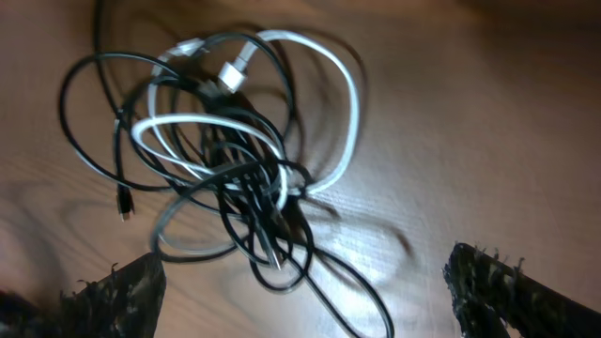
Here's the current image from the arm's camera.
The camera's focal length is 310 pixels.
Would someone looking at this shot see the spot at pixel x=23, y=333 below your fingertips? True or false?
True.
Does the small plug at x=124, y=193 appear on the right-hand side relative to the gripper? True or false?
False.
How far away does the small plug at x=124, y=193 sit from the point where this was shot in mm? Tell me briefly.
Approximately 287 mm.
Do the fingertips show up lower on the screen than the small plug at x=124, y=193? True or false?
True.
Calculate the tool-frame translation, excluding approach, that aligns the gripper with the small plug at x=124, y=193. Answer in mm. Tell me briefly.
Shift 165 mm to the left and 70 mm down.
